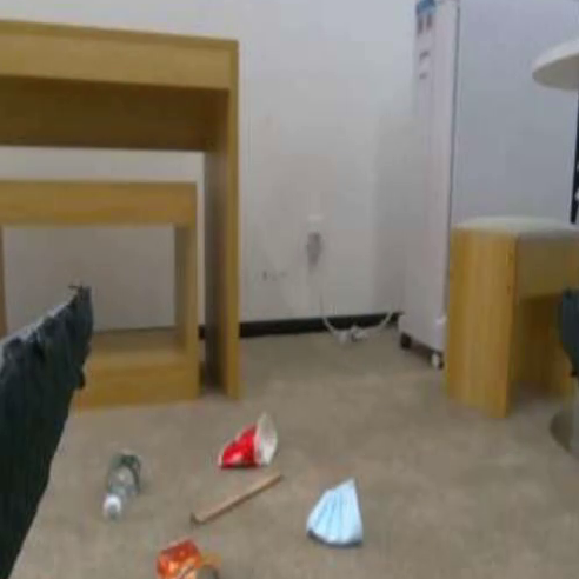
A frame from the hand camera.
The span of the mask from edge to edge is 3.7 inches.
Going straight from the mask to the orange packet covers 11.2 inches.
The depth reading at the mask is 39.3 inches.
